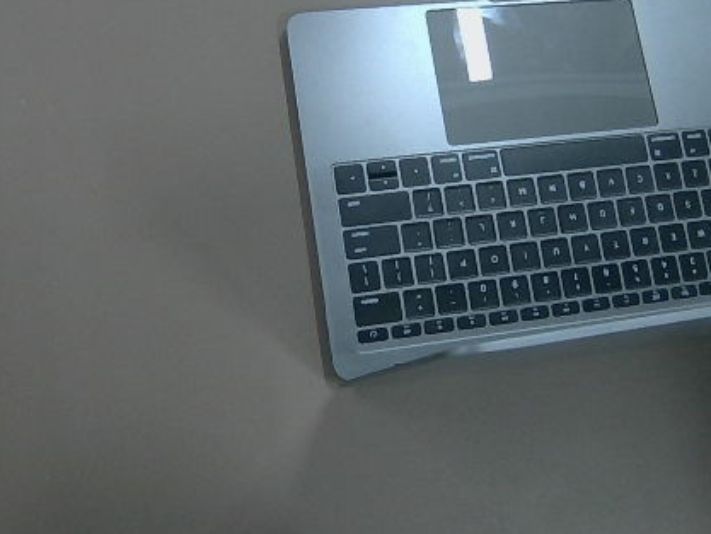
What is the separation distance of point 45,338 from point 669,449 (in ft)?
1.160

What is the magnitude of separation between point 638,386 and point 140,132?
320 millimetres

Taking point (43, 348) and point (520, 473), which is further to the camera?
point (520, 473)

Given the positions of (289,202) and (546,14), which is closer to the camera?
(289,202)

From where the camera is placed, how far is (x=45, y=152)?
1.388 ft

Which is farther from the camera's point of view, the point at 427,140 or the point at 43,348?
the point at 427,140

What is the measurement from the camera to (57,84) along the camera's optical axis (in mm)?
429

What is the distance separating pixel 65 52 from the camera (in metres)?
0.432

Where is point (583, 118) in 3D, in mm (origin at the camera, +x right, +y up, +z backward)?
(137, 89, -477)

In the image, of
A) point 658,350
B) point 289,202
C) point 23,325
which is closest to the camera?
point 23,325

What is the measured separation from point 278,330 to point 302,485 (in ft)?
0.271

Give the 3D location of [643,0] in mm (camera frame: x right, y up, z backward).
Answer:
(182, 168, -499)

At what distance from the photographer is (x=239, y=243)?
0.437m

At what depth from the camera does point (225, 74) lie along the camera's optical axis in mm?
448

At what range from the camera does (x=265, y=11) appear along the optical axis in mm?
458

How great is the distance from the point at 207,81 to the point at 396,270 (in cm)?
15.2

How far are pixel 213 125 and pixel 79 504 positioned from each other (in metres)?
0.212

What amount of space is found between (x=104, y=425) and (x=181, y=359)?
5.1 centimetres

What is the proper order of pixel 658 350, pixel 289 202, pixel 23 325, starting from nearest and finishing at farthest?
1. pixel 23 325
2. pixel 289 202
3. pixel 658 350

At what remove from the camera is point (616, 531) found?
455 mm

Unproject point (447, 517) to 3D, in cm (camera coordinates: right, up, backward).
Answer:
(5.0, -13.6, -43.8)

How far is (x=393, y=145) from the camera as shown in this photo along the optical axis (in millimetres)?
452

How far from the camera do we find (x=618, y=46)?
48.9 cm
